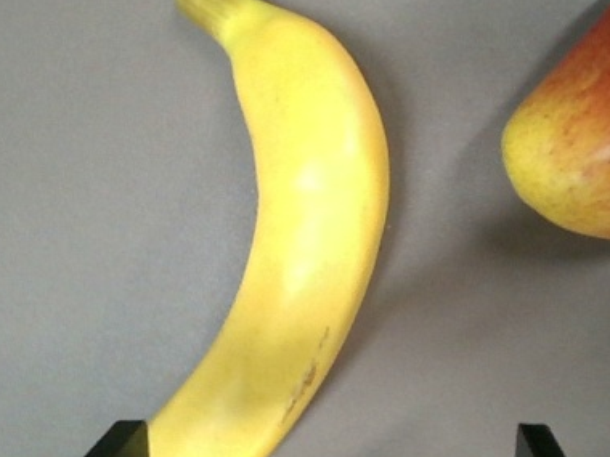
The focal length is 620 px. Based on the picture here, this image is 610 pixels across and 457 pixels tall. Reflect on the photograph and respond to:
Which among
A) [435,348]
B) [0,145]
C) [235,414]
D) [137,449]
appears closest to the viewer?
[137,449]

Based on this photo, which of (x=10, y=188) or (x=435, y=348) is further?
(x=10, y=188)

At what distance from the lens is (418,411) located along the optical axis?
0.685 ft

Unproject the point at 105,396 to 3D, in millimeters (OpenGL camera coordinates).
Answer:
(-72, -61, -236)

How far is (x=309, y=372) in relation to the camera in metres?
0.178

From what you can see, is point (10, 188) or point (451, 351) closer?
point (451, 351)

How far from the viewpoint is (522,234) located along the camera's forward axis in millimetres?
193

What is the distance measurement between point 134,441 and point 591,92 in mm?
135

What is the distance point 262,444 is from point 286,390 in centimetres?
2.1

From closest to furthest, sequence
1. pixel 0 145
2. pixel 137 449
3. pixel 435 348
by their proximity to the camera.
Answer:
pixel 137 449 < pixel 435 348 < pixel 0 145

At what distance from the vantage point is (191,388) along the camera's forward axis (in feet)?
0.628

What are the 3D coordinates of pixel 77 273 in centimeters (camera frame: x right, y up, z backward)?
(-8.0, -1.6, -23.1)

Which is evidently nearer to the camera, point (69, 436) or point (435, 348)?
point (435, 348)

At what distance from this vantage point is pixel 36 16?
0.222 meters

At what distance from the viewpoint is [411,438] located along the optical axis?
211mm

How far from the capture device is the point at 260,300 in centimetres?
17.8

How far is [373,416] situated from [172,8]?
0.503 ft

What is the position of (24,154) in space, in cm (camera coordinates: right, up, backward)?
(-9.8, 2.6, -23.0)

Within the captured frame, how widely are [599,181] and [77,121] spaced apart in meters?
0.171

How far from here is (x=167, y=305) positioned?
22.5cm

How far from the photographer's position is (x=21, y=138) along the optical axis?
23.0 centimetres

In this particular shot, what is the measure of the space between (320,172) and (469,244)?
59mm
